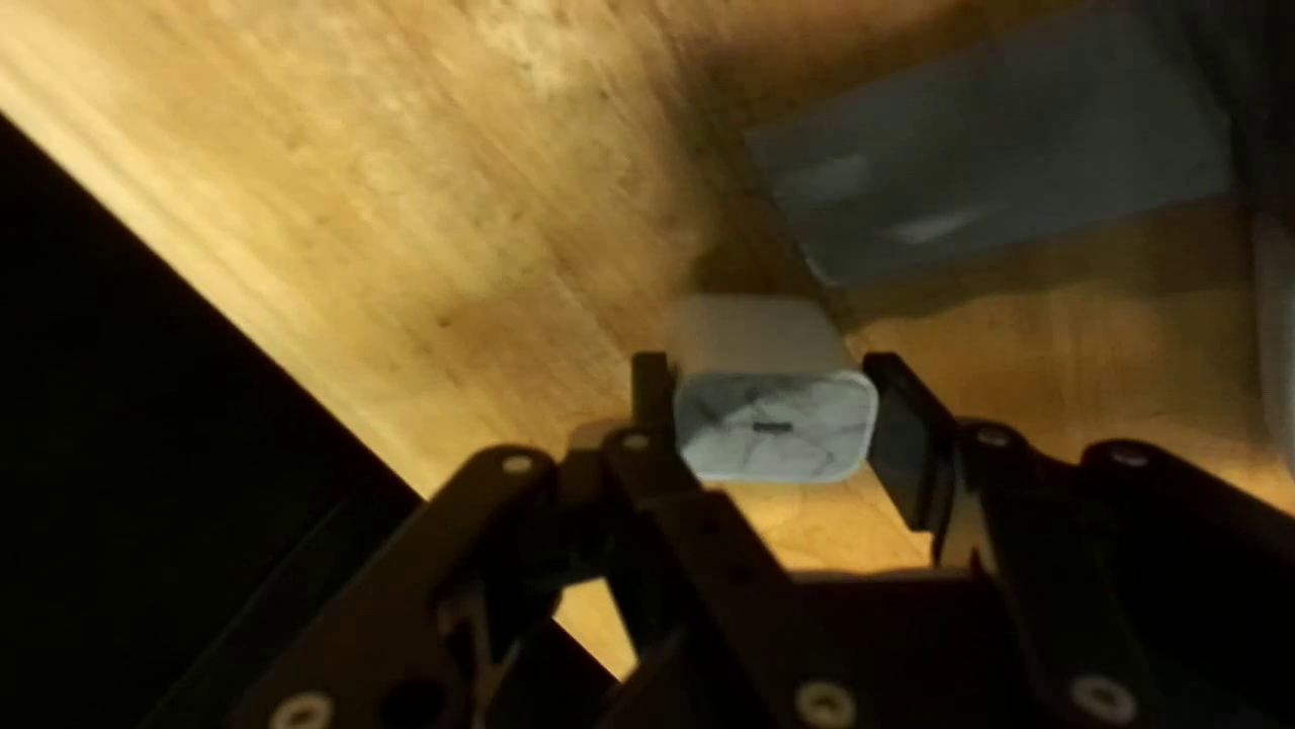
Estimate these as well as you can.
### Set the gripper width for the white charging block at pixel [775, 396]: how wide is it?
~39 millimeters

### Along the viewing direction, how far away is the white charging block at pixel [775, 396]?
~143 millimeters

